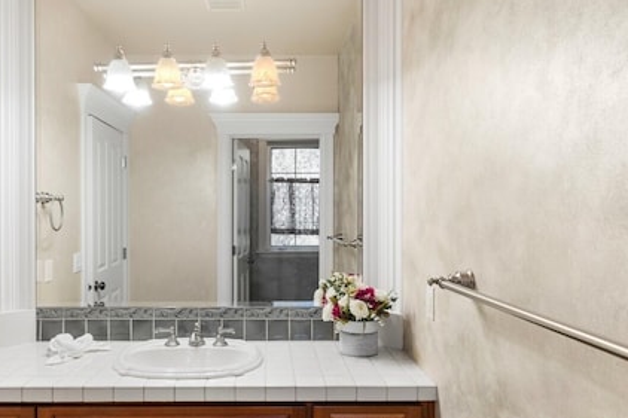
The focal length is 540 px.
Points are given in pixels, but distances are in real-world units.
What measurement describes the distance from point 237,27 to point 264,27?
12 centimetres

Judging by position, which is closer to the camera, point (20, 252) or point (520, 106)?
point (520, 106)

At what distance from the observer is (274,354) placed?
6.88 ft

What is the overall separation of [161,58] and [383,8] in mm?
957

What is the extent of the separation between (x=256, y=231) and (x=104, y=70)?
3.15 ft

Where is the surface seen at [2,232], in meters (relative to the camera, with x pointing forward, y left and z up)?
(2.10, 1.26, -0.10)

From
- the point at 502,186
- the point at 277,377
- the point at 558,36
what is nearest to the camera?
the point at 558,36

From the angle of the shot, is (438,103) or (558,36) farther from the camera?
(438,103)

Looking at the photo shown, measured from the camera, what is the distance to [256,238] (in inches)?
93.1

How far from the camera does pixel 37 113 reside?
221 centimetres

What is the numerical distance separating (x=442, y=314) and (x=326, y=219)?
2.58ft

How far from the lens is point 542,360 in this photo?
43.8 inches

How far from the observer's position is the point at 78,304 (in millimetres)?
2243

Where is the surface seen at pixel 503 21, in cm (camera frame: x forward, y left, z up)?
(127, -43, 43)

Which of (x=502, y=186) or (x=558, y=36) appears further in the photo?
(x=502, y=186)

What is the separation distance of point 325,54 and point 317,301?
3.49ft

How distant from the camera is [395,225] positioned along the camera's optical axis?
7.30 feet

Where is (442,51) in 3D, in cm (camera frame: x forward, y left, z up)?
(168, -39, 48)

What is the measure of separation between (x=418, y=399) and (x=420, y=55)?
45.3 inches

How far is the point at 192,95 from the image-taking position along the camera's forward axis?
2.35m

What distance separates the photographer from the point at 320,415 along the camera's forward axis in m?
1.74

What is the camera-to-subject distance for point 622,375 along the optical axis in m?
0.88

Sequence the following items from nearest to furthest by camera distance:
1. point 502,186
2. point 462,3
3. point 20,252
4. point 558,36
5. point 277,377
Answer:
point 558,36 → point 502,186 → point 462,3 → point 277,377 → point 20,252
